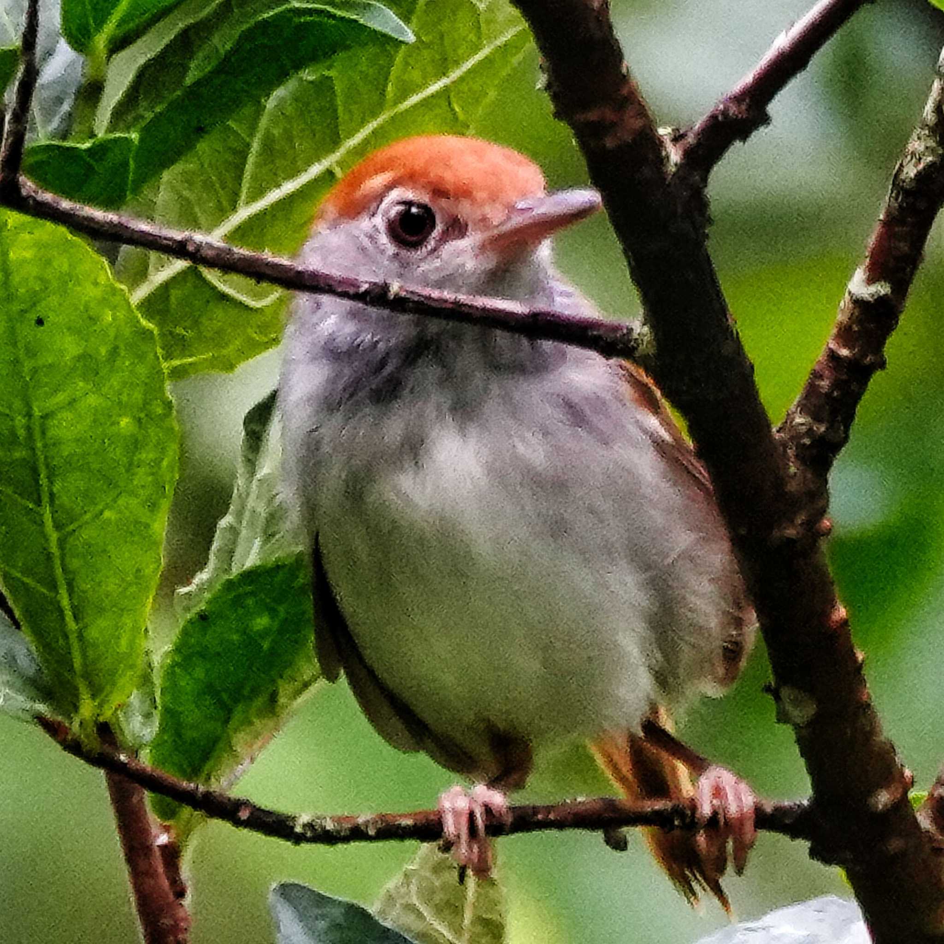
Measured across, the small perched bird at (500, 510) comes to 48 mm.
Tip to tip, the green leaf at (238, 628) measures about 47 mm.
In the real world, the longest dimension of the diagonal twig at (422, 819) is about 76 mm.
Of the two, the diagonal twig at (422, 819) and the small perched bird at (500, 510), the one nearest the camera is the diagonal twig.
